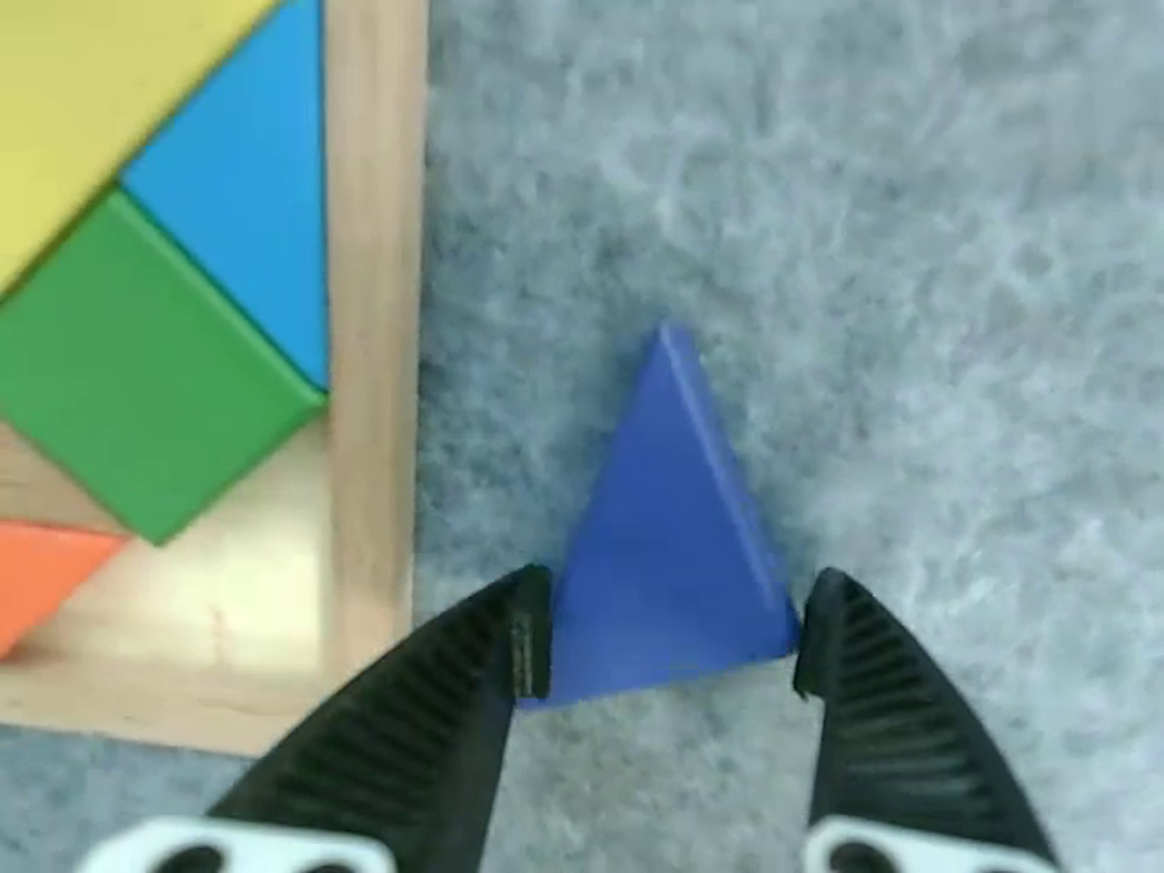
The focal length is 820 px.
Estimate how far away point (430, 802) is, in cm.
8.3
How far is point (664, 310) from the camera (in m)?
0.111
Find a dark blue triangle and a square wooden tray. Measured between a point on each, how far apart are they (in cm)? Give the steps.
Dark blue triangle: pixel (673, 592), depth ≈ 11.4 cm
Square wooden tray: pixel (208, 641), depth ≈ 13.2 cm
Offset in the image plane ≈ 7.4 cm
Depth offset = 13.2 − 11.4 = 1.8 cm
Straight-line distance = √(offset in the image plane² + depth offset²) = √(7.4² + 1.8²) = 7.6 cm
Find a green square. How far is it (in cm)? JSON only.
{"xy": [139, 381], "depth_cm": 10.8}
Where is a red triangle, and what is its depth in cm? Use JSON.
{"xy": [46, 562], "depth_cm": 11.9}
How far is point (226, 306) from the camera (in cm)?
10.4
